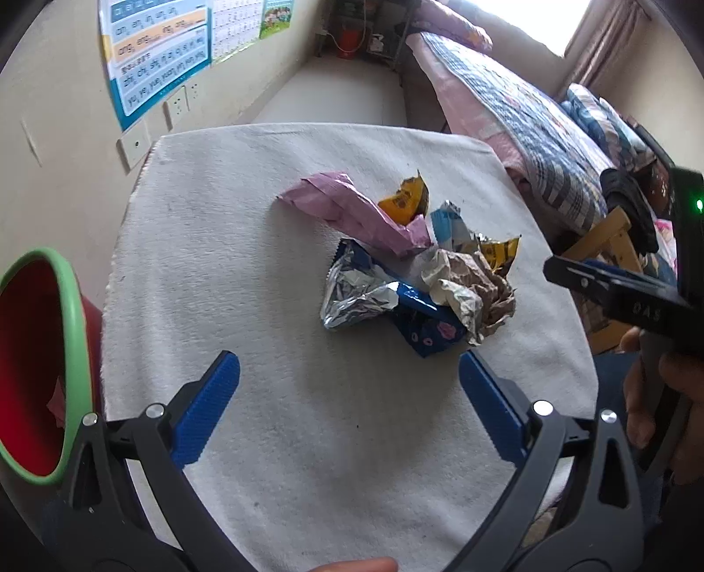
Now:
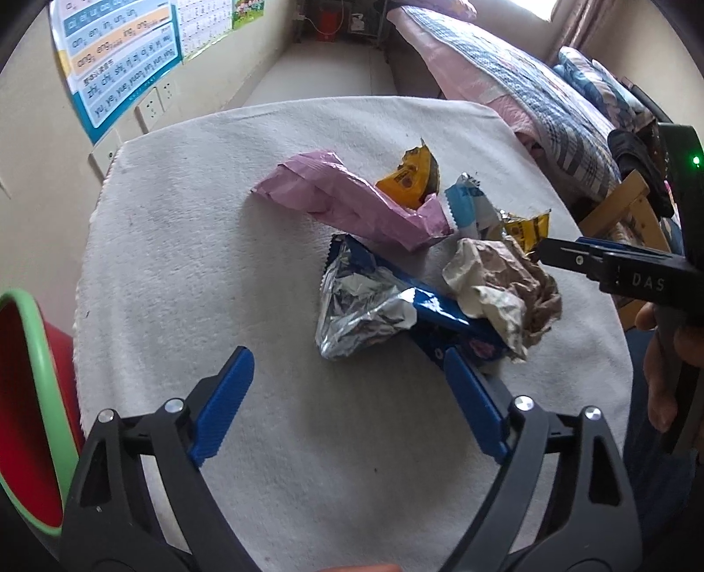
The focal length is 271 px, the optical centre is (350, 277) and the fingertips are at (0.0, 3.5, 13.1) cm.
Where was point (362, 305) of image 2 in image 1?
[358, 293]
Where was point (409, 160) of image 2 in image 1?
[406, 187]
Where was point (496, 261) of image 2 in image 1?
[462, 267]
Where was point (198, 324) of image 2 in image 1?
[226, 296]
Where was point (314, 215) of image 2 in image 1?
[328, 222]
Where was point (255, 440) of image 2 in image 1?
[263, 391]
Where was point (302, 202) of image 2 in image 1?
[320, 211]
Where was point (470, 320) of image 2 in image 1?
[437, 306]
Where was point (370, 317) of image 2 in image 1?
[364, 298]
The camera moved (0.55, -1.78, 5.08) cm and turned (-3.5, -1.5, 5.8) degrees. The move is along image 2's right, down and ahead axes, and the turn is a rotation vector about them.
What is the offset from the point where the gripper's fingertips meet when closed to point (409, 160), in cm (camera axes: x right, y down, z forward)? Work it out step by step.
In image 1: (406, 187)
Lens distortion: small
With the camera's turn undone = (406, 187) rotated by (3.5, 1.5, -5.8) degrees = (404, 162)
Parallax in x = 404 - 409 = -5 px, too small to triangulate
Depth ≈ 18.7 cm
Right of the camera ≈ 4.5 cm
Down from the camera ≈ -8.7 cm
Offset = (right, down, depth) - fingertips = (4.5, -8.7, 18.7) - (0.0, 3.5, 13.1) = (4.5, -12.2, 5.6) cm
If I closed now, would that point be between the fingertips? no
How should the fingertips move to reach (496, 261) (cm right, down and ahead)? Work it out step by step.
In image 1: (462, 267)
Lens distortion: too large to triangulate
Depth ≈ 13.2 cm
Right of the camera ≈ 7.9 cm
Down from the camera ≈ -0.9 cm
Offset = (right, down, depth) - fingertips = (7.9, -0.9, 13.2) - (0.0, 3.5, 13.1) = (7.9, -4.4, 0.1) cm
If I closed now, would that point be between the fingertips? no
